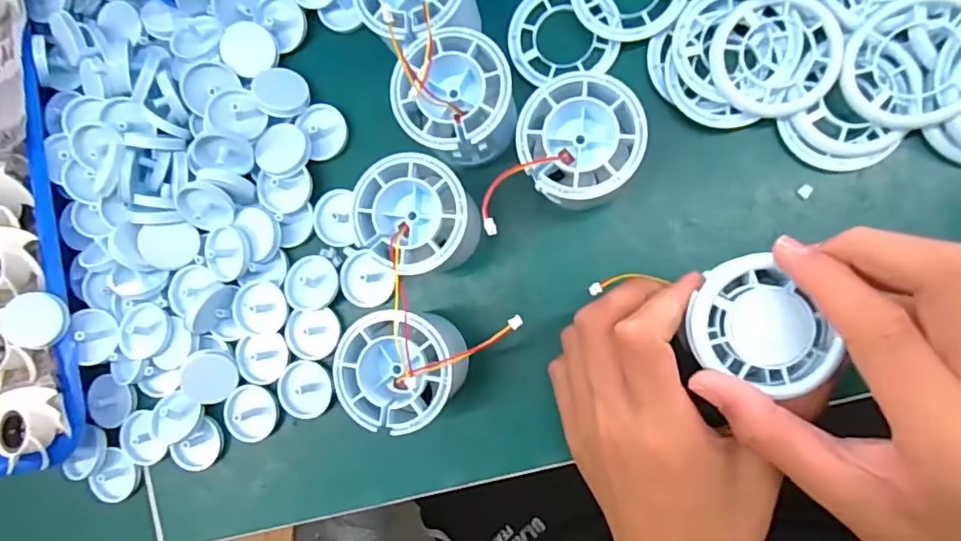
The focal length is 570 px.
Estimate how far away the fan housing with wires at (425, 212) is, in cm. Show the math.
Edges: (351, 216), (480, 216)
Real size: about 6.4 cm
Size in pixels = 480 - 351 = 129 px
Distance from the camera = focal length * real size / size in pixels = 570 * 6.4 / 129 = 28.3 cm
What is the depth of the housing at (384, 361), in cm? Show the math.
Edges: (332, 371), (468, 371)
Real size: about 6.7 cm
Size in pixels = 468 - 332 = 136 px
Distance from the camera = focal length * real size / size in pixels = 570 * 6.7 / 136 = 28.1 cm
